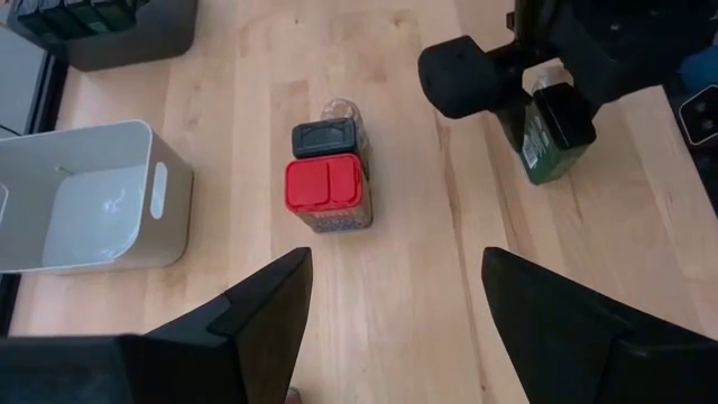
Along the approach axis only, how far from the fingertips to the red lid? About 19.6 centimeters.
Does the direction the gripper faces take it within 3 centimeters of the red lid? Nope.
